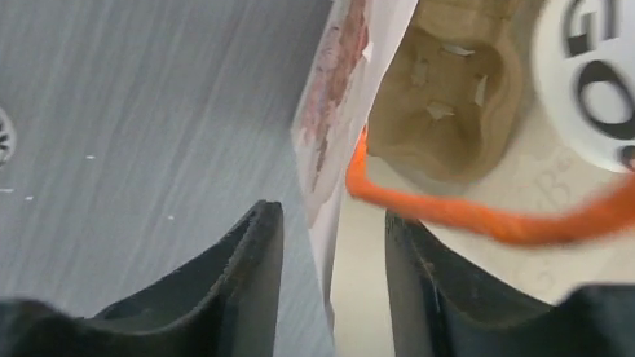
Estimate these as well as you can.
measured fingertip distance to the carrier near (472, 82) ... 8.5 in.
